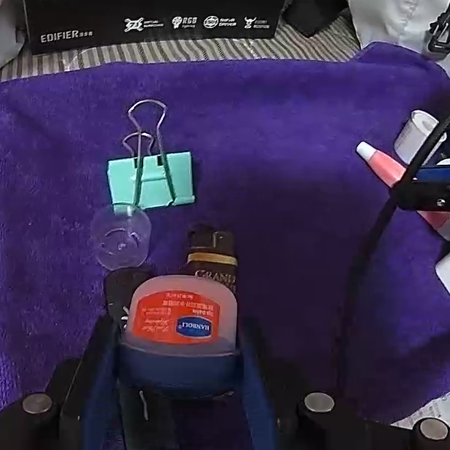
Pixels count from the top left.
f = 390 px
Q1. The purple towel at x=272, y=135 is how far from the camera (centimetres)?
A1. The purple towel at x=272, y=135 sits 23.8cm from the camera.

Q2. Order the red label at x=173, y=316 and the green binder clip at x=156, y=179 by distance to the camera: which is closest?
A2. Depth-wise, of the red label at x=173, y=316 and the green binder clip at x=156, y=179, the nearer is the red label.

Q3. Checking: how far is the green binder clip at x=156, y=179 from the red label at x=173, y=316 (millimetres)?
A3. Measured in 3D, the distance from the green binder clip at x=156, y=179 to the red label at x=173, y=316 is 97mm.

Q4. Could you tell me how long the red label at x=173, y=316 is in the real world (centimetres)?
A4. In the real world, the longest dimension of the red label at x=173, y=316 is about 2.6cm.

